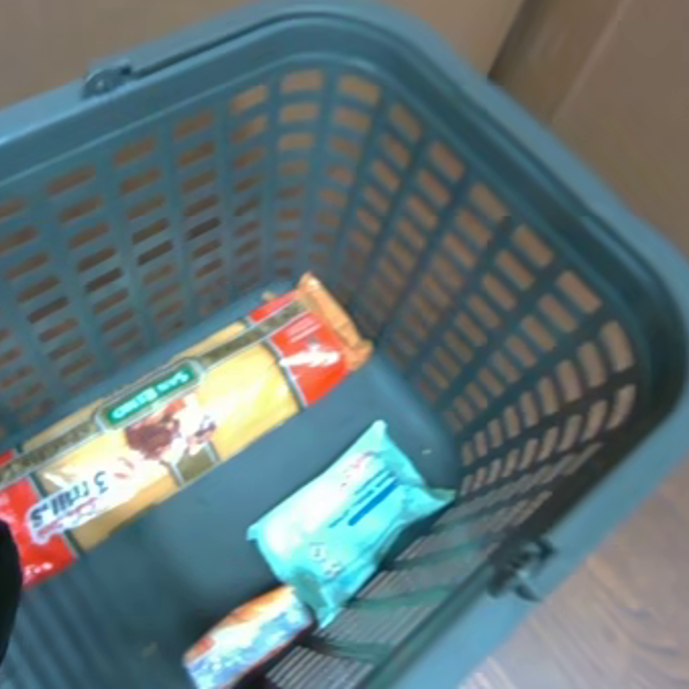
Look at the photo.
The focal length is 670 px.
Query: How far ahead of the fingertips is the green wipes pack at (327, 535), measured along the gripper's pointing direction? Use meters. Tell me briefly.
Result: Something like 0.271 meters.
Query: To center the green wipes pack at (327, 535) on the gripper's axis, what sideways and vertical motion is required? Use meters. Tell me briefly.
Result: Move 0.021 meters left and 0.256 meters down.
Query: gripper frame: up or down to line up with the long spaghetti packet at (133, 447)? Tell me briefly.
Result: It's down in the gripper's frame.
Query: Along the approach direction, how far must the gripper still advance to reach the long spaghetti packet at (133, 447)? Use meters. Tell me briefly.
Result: I'd say 0.293 meters.
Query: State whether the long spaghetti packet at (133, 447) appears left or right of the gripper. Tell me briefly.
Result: Left, that's it.
